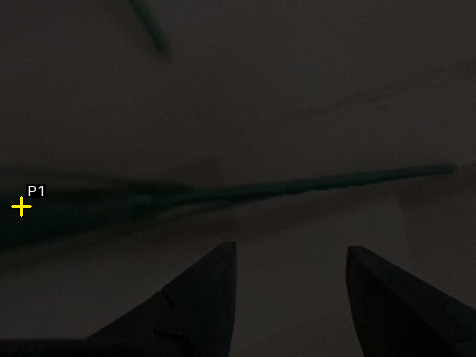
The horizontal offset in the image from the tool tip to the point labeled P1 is 0.09 m to the left.
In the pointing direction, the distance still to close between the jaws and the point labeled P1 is 0.03 m.
